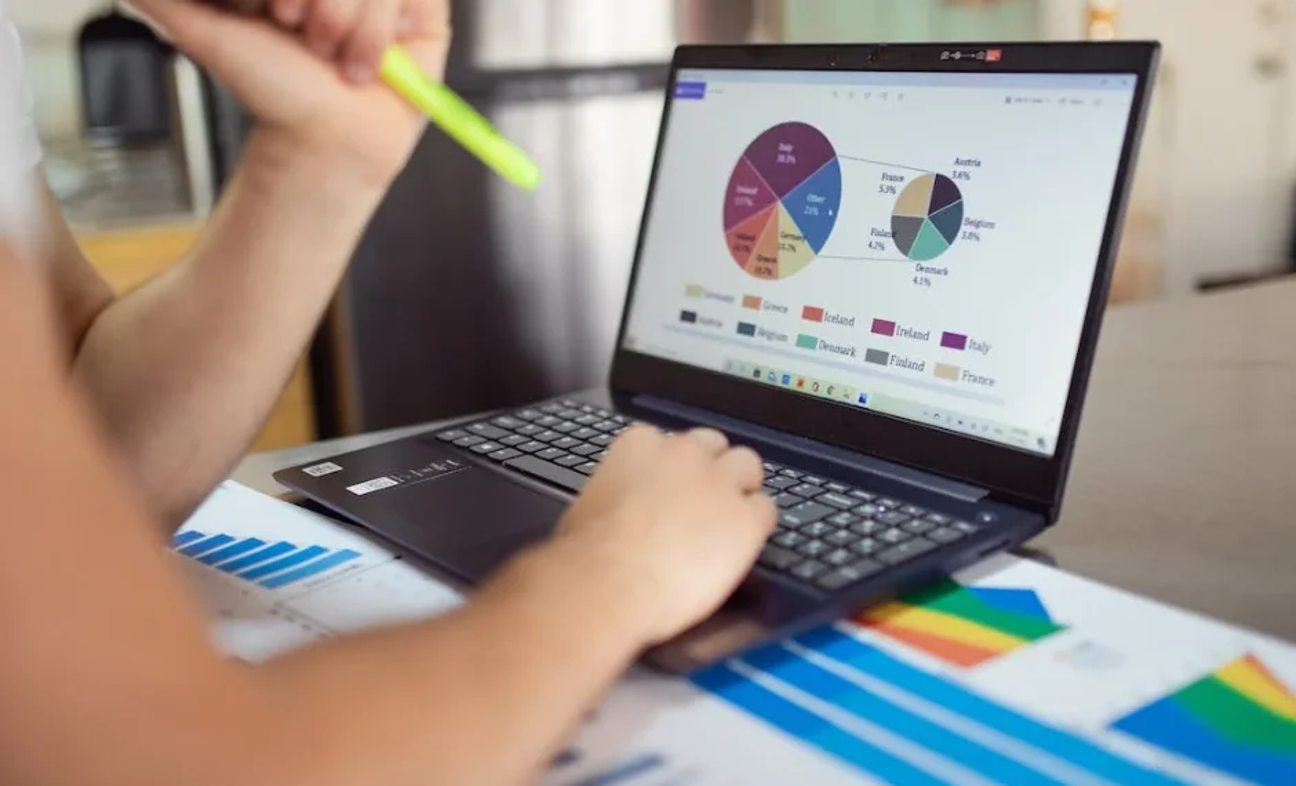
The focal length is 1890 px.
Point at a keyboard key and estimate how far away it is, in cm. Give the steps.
Pixel: (548, 472)
Endpoints: (505, 462), (583, 483)
Apparent size = √((583 - 505)² + (483 - 462)²) = 81 px
Real size ≈ 4.2 cm
Distance from the camera = focal length × real size / apparent size = 1890 × 4.2 / 81 = 98.0 cm
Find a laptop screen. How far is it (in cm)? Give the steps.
Pixel: (885, 239)
Endpoints: (645, 235), (1100, 243)
Apparent size = √((1100 - 645)² + (243 - 235)²) = 455 px
Real size ≈ 23.5 cm
Distance from the camera = focal length × real size / apparent size = 1890 × 23.5 / 455 = 97.6 cm
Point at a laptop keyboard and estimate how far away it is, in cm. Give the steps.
Pixel: (804, 499)
Endpoints: (440, 433), (974, 532)
Apparent size = √((974 - 440)² + (532 - 433)²) = 543 px
Real size ≈ 25.6 cm
Distance from the camera = focal length × real size / apparent size = 1890 × 25.6 / 543 = 89.1 cm
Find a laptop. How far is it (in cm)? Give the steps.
Pixel: (827, 326)
Endpoints: (441, 574), (1145, 112)
Apparent size = √((1145 - 441)² + (574 - 112)²) = 842 px
Real size ≈ 42.7 cm
Distance from the camera = focal length × real size / apparent size = 1890 × 42.7 / 842 = 95.8 cm
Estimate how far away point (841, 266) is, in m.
0.995
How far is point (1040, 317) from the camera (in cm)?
90.4
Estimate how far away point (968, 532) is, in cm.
86.1
